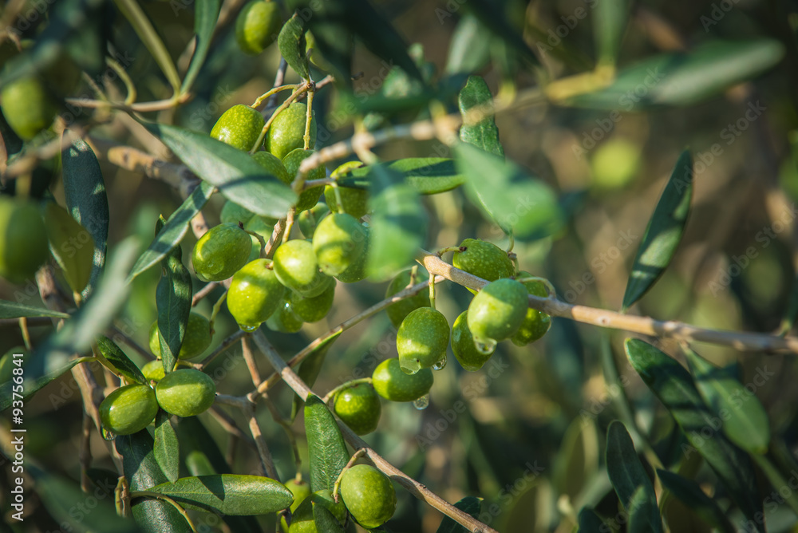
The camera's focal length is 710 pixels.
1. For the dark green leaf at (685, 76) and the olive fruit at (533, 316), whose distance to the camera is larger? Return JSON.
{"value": "olive fruit"}
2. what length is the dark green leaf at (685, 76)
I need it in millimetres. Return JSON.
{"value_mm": 56}
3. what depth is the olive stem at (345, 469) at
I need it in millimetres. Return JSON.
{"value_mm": 238}
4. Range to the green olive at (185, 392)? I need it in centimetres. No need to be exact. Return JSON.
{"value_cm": 23}
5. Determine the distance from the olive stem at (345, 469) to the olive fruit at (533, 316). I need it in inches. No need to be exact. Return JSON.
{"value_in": 3}
